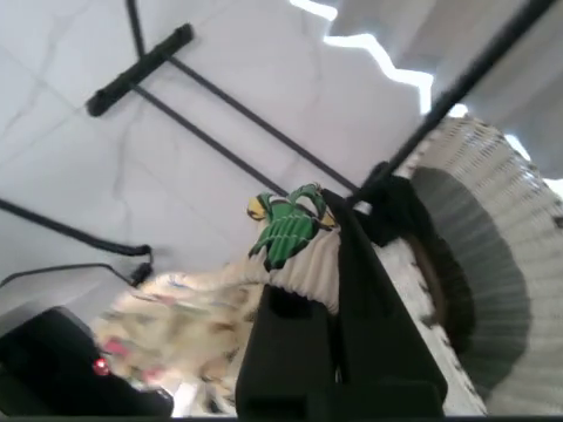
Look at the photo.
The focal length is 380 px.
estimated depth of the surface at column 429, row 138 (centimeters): 63
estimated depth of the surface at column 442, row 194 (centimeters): 84
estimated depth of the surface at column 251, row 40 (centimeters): 121
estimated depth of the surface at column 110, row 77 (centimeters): 107
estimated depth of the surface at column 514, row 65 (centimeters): 105
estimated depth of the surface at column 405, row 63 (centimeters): 129
